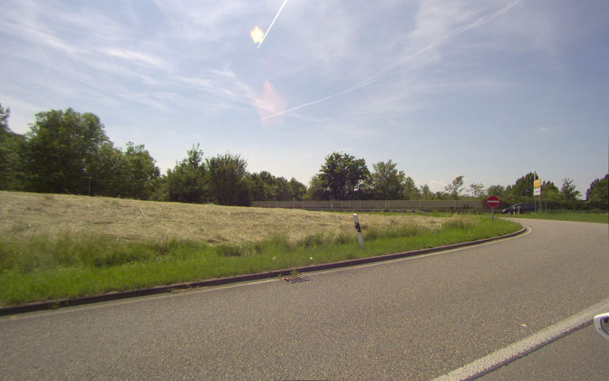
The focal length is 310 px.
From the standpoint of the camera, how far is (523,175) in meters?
67.4

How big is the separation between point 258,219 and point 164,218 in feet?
11.3

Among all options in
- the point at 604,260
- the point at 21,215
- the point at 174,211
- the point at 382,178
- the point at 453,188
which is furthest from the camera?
the point at 382,178

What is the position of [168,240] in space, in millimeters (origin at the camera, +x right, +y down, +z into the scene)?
(-3545, 1178, 8034)

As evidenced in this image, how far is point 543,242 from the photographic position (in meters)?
10.3

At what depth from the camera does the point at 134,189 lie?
39.8 m

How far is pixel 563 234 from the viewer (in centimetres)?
1269

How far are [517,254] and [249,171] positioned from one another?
66.8 metres

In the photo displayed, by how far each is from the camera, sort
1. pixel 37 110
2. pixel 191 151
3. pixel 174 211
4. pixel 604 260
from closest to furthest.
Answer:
1. pixel 604 260
2. pixel 174 211
3. pixel 37 110
4. pixel 191 151

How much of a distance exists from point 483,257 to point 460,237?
8.35 feet

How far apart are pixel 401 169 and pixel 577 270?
59942 mm

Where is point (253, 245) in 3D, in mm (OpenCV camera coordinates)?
(-1570, 1499, 9248)

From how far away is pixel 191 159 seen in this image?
40.2 meters

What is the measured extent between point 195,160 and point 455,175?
42.5 meters

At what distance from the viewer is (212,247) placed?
8517mm

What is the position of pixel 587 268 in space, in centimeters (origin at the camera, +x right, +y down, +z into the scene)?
(590, 153, 656)

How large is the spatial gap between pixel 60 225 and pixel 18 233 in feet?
3.12

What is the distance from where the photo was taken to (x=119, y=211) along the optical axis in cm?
1061

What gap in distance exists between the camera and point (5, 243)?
6.62 metres

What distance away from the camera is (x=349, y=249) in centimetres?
766

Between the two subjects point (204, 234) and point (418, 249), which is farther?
point (204, 234)

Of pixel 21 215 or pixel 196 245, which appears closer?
pixel 196 245

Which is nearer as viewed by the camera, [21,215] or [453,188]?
[21,215]
